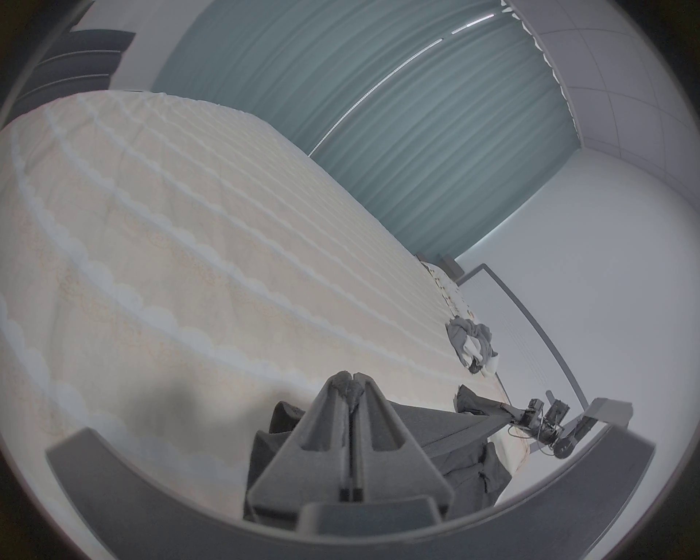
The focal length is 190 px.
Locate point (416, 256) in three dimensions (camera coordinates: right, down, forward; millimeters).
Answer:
(645, -233, 1752)

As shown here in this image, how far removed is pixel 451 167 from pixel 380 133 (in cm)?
60.8

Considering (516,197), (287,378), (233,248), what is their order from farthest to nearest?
1. (516,197)
2. (233,248)
3. (287,378)

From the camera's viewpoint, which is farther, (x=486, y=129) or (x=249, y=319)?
(x=486, y=129)

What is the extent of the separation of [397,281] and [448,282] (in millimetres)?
929

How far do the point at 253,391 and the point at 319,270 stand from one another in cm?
20.2

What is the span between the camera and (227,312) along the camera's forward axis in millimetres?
142

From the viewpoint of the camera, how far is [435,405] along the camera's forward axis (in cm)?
28.8

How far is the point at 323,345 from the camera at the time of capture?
8.00 inches

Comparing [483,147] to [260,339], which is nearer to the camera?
[260,339]

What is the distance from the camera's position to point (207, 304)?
0.132 m

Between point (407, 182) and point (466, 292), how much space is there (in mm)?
1018

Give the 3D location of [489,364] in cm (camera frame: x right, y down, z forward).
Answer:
(68.2, 40.8, 74.3)

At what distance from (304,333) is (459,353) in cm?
64.0

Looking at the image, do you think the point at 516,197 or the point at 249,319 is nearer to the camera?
the point at 249,319

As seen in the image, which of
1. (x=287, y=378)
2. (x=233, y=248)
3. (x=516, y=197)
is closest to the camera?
(x=287, y=378)

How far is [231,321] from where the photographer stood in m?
0.140

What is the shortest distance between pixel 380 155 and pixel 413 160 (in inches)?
9.86

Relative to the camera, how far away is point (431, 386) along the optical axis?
321 millimetres

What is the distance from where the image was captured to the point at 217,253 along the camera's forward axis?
0.544ft

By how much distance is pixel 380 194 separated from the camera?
140.4 centimetres

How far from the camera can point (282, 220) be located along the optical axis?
0.303 m

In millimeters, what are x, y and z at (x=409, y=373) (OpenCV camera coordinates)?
(103, 160, 296)
